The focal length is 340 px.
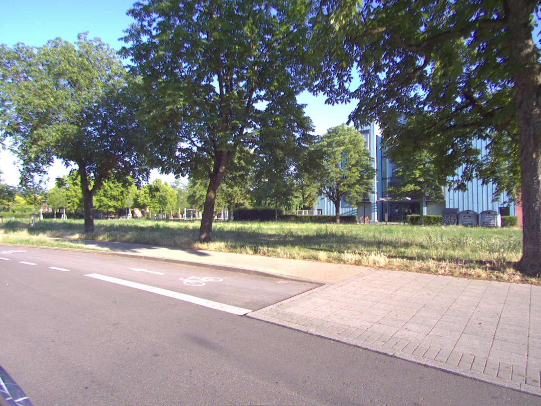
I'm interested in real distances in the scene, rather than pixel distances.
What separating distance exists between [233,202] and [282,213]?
8.63m

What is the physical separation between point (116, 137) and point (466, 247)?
16.6 m

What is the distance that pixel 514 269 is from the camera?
6723 millimetres

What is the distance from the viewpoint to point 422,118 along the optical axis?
393 inches

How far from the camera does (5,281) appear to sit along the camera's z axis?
23.5ft

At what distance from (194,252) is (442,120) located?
9959mm

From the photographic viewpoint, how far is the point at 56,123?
61.5ft

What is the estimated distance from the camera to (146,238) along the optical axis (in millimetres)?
14583

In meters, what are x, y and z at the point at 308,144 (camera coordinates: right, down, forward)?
(1.54, -2.29, 13.74)

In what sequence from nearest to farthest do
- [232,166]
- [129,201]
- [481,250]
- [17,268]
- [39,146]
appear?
[17,268] → [481,250] → [232,166] → [39,146] → [129,201]

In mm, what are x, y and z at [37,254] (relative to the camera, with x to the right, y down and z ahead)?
(-8587, 1833, 12180)

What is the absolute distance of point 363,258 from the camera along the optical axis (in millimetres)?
8745

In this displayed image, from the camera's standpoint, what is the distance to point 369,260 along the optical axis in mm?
8368

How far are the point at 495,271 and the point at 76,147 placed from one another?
1758 cm

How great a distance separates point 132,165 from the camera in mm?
20166

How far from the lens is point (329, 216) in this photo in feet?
144

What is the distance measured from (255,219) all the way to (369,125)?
41.3 m

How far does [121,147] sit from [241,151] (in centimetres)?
785

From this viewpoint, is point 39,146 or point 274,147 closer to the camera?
point 274,147

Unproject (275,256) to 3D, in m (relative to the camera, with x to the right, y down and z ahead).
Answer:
(0.13, 1.51, 9.85)

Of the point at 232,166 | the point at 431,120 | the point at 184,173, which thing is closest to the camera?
the point at 431,120

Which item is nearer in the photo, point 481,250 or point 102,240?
point 481,250

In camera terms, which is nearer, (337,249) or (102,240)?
(337,249)
